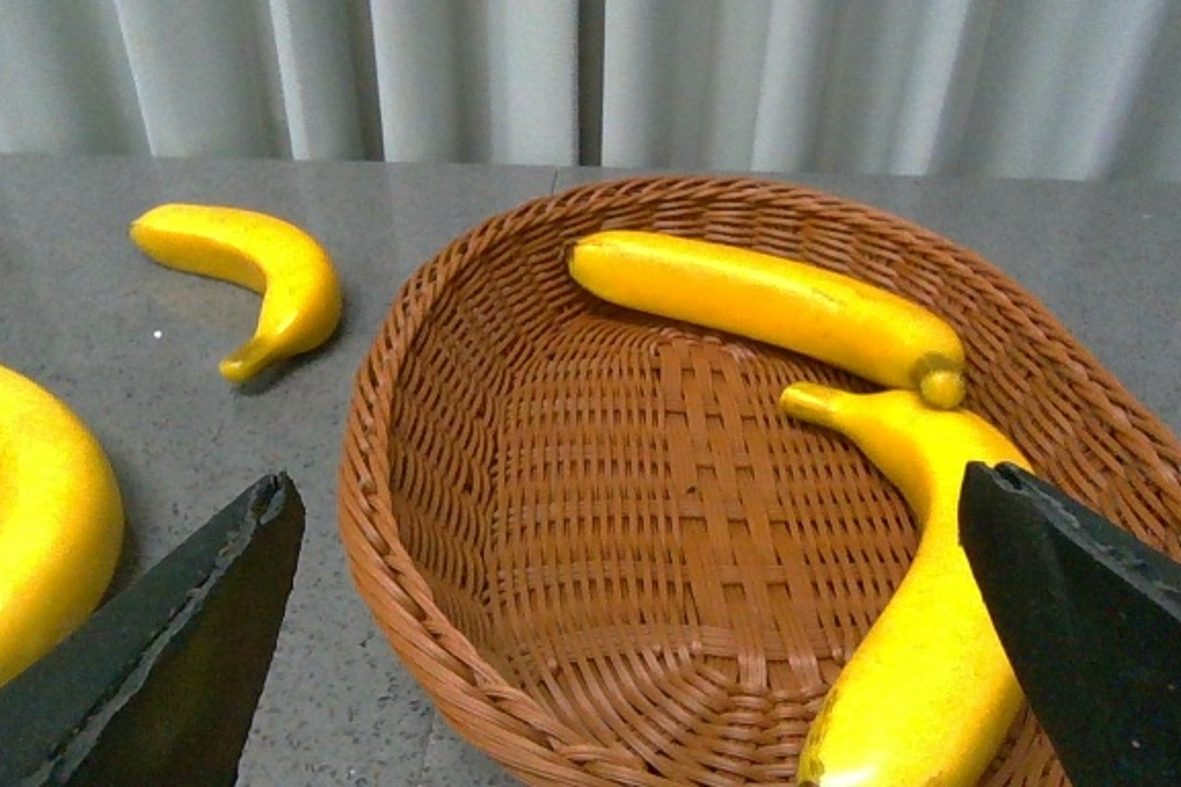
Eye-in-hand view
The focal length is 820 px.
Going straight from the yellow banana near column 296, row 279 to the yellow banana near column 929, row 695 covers 33cm.
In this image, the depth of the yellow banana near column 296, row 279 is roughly 41cm.
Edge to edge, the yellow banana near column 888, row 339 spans 4cm.
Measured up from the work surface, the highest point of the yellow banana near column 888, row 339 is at 6cm.
